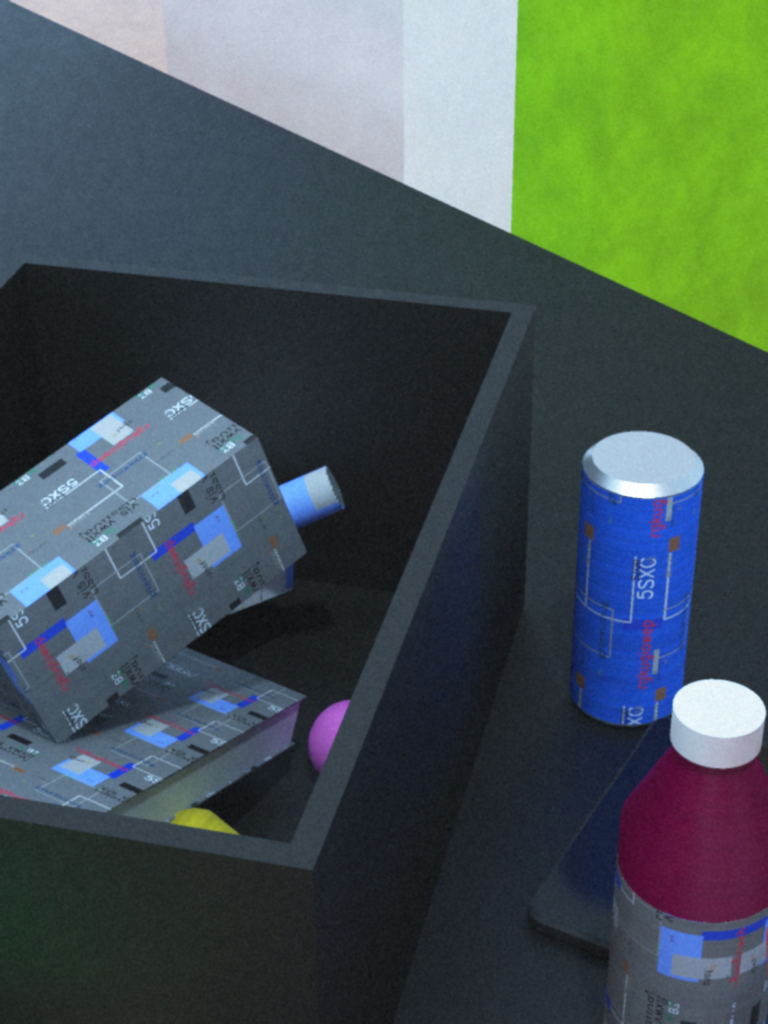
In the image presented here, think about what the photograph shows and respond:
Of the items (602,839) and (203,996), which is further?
(602,839)

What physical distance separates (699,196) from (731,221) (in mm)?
74

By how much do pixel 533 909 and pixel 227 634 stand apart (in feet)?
0.79

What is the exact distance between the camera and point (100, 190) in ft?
4.59

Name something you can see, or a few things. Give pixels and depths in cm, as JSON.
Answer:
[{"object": "can", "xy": [634, 576], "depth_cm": 81.0}]

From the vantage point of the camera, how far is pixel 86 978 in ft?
1.95

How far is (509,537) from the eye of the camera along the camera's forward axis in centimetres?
86.2

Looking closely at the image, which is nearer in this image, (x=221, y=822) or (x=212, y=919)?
(x=212, y=919)

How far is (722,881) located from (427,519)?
17.9cm

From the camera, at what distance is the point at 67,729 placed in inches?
27.73

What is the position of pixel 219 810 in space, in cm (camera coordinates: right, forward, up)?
(-7.3, 81.2, -13.2)

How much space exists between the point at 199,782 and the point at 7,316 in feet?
0.90

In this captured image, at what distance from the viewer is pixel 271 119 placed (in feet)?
6.09

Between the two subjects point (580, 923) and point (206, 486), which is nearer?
point (206, 486)

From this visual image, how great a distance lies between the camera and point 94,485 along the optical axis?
0.71m

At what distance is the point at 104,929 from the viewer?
1.904 feet

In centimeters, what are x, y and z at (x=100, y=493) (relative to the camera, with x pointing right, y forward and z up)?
(-10.9, 70.7, 0.7)

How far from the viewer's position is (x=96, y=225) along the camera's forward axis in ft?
4.42
